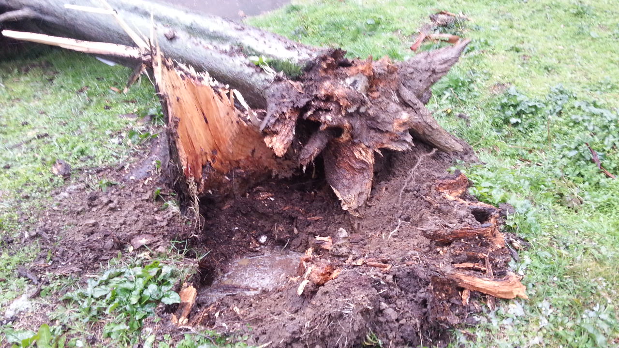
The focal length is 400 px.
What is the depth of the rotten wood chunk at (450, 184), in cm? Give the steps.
Opposite edges: (437, 190), (468, 178)
Physical size ≈ 23.2 cm
Apparent size = sqrt((468 - 437)^2 + (190 - 178)^2) = 33 px
Depth = focal length * physical size / apparent size = 400 * 23.2 / 33 = 281.2 cm
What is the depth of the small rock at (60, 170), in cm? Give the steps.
Opposite edges: (52, 164), (70, 174)
Physical size ≈ 16.6 cm
Apparent size = sqrt((70 - 52)^2 + (174 - 164)^2) = 21 px
Depth = focal length * physical size / apparent size = 400 * 16.6 / 21 = 316.2 cm
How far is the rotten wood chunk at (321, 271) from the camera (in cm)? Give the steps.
Opposite edges: (325, 258), (298, 295)
Physical size ≈ 27.6 cm
Apparent size = sqrt((325 - 298)^2 + (295 - 258)^2) = 46 px
Depth = focal length * physical size / apparent size = 400 * 27.6 / 46 = 240.0 cm
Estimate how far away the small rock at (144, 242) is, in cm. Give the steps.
Opposite edges: (131, 245), (156, 237)
Physical size ≈ 16.7 cm
Apparent size = sqrt((156 - 131)^2 + (245 - 237)^2) = 26 px
Depth = focal length * physical size / apparent size = 400 * 16.7 / 26 = 256.9 cm
